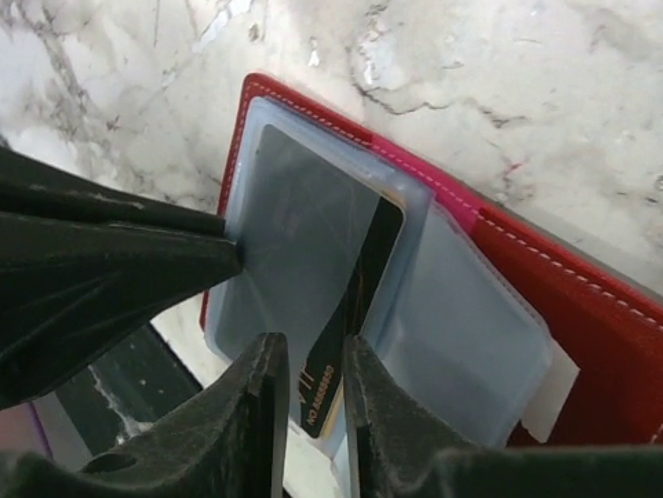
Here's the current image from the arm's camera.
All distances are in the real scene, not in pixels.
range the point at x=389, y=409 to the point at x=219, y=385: 3.2 centimetres
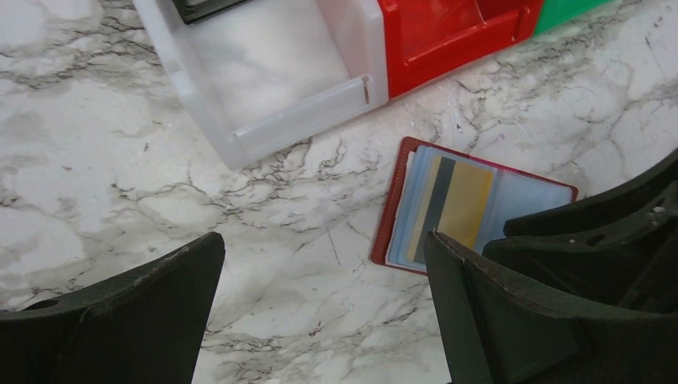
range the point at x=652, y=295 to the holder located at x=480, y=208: 13.5 centimetres
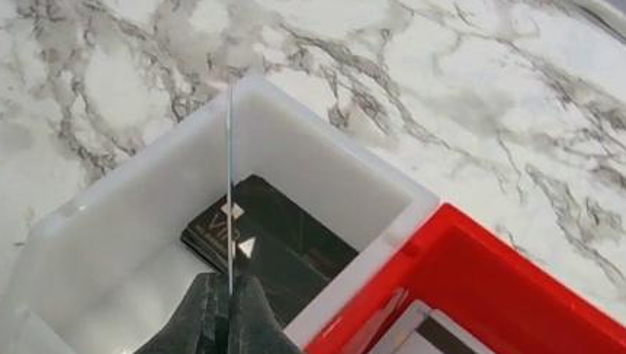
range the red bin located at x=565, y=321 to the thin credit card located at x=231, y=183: 18.0 centimetres
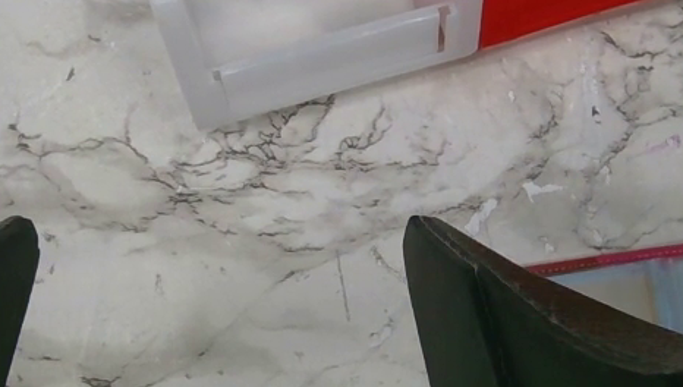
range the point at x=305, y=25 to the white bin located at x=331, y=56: 4.4 centimetres
